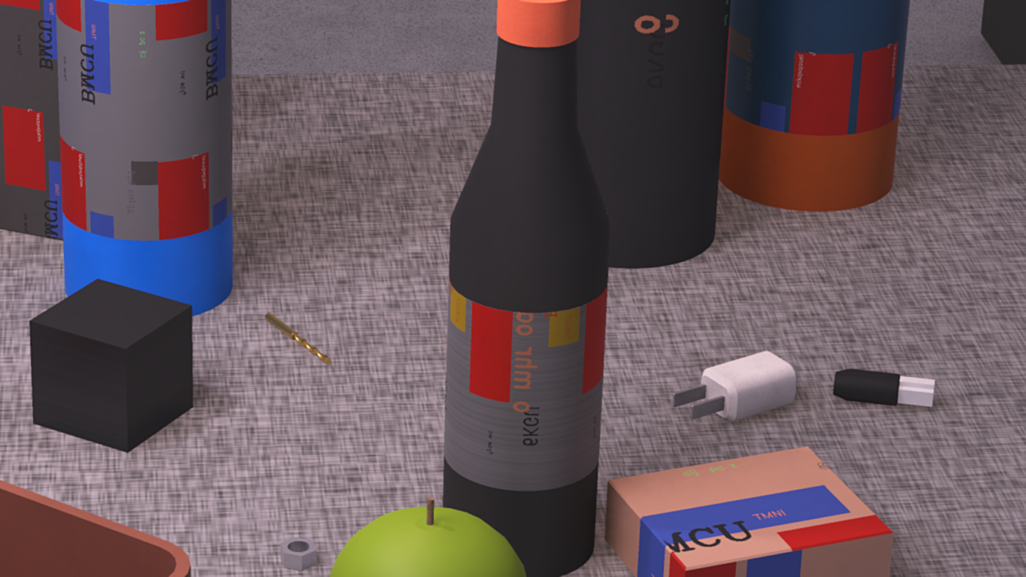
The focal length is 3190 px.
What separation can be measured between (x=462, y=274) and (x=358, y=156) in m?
0.418

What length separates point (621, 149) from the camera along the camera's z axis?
1.459 metres

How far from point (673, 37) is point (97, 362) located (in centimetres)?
31.4

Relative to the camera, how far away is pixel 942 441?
4.398 feet

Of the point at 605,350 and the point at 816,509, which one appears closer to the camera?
the point at 816,509

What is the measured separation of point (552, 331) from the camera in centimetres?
118.1

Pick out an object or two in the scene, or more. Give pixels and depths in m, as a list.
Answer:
- nut [298,553]: 1.226 m
- charger [742,388]: 1.342 m

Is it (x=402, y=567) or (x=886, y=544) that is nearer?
(x=402, y=567)

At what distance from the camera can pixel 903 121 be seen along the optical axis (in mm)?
1659

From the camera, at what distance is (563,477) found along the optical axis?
1211 mm

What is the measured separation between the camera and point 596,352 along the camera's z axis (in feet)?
3.939

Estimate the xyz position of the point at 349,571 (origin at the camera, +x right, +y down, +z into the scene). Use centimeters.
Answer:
(-5.7, 9.9, 112.2)

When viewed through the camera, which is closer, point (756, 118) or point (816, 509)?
point (816, 509)

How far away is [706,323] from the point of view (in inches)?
56.51

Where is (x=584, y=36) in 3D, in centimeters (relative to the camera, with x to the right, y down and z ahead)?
(3.2, -11.4, 144.2)

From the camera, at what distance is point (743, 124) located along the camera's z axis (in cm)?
154.9

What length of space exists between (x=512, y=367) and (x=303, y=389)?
0.200 meters

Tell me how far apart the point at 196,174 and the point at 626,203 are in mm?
205
